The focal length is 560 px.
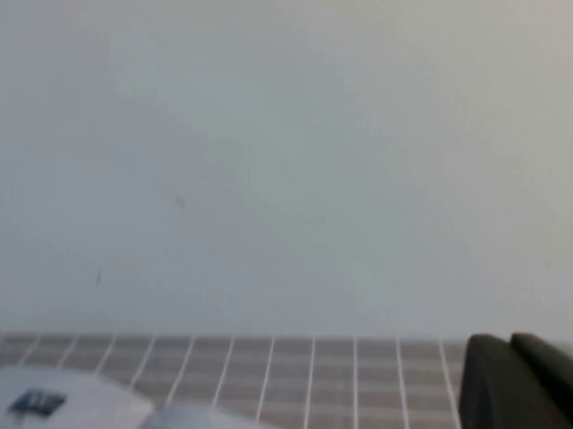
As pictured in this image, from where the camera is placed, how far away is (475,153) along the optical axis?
1.893ft

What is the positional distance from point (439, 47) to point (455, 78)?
0.111 feet

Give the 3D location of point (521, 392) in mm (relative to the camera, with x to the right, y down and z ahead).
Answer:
(37, 28, 90)

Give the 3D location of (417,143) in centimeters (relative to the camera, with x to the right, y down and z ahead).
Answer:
(13.3, -7.2, 57.7)

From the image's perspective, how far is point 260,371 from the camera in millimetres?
635

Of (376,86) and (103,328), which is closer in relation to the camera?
(376,86)

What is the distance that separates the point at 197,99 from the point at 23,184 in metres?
0.219

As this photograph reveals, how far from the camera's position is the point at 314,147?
585 millimetres

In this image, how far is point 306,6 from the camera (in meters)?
0.526

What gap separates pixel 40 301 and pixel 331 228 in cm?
36.5

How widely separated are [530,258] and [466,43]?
248 millimetres

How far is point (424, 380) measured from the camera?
0.618m

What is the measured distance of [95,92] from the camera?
57.2 centimetres

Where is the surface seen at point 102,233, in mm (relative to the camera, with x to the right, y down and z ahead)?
(-209, 21, 642)

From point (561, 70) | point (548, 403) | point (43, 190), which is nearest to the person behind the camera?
point (548, 403)

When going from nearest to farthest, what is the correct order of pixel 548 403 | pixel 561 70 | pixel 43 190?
pixel 548 403 < pixel 561 70 < pixel 43 190

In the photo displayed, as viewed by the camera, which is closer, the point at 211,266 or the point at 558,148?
the point at 558,148

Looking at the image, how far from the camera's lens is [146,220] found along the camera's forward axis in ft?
2.074

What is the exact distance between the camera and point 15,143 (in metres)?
0.599

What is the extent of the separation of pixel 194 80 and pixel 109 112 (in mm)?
96

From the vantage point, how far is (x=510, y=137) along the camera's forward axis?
0.568 meters

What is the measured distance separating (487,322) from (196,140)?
1.296 ft

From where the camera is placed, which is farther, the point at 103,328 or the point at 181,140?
the point at 103,328
